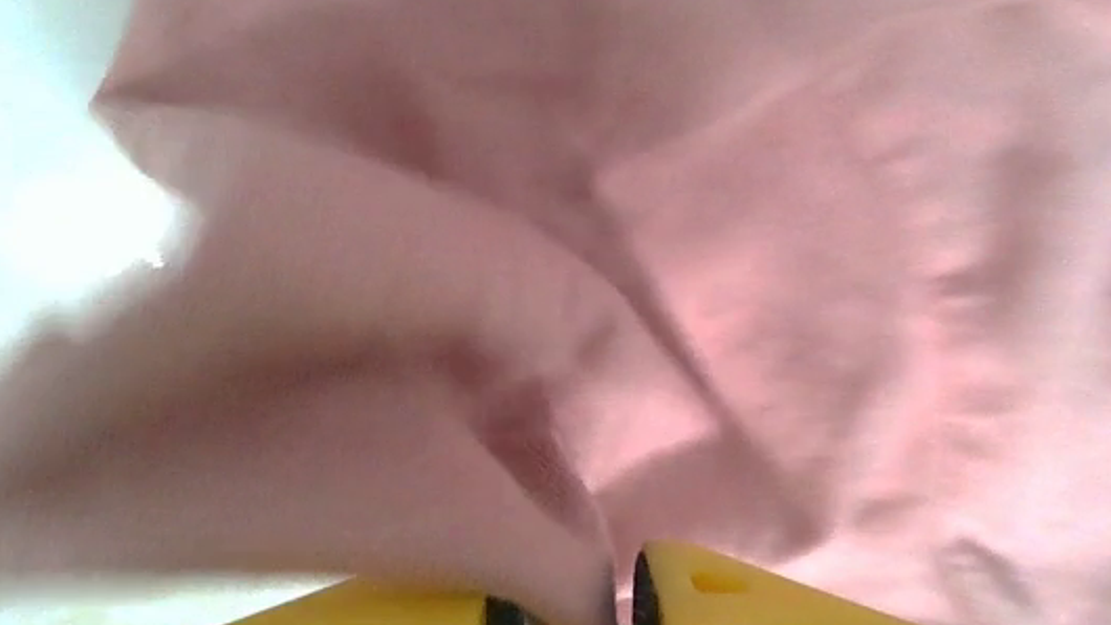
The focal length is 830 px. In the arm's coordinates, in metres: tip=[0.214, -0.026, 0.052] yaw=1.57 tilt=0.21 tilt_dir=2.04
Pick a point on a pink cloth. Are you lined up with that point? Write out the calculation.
Pink cloth: pixel (751, 187)
Going straight down, the gripper lands at: (575, 578)
Offset right in the image ≈ 0.039 m
Offset up in the image ≈ 0.031 m
Image right, in the arm's axes = (cos(yaw), sin(yaw)) = (cos(1.57), sin(1.57)) = (0.001, 1.000)
Image up, in the arm's axes = (-sin(yaw), cos(yaw)) = (-1.000, 0.001)
Move = offset right × image right + offset up × image up = 0.039 × (0.001, 1.000) + 0.031 × (-1.000, 0.001) = (-0.031, 0.039) m
New position = tip + move = (0.214, -0.026) + (-0.031, 0.039) = (0.183, 0.013) m
Distance to move = √((-0.031)² + 0.039²) = 0.050 m
Lined up (within 0.02 m)? 0.050 ≥ 0.02, so no
